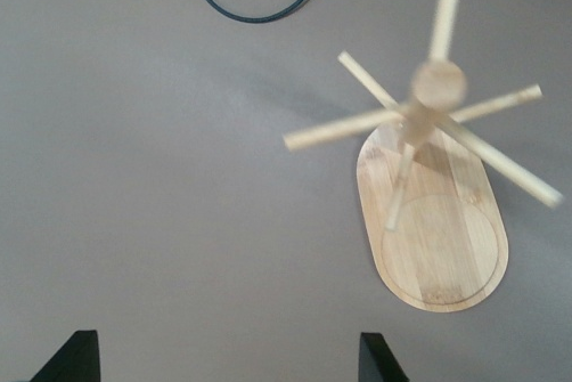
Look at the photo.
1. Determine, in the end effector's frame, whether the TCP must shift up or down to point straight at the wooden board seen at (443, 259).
down
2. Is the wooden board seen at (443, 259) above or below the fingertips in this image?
above
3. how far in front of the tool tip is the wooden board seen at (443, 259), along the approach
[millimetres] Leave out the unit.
308
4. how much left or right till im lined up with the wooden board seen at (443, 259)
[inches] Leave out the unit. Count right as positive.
+8.3
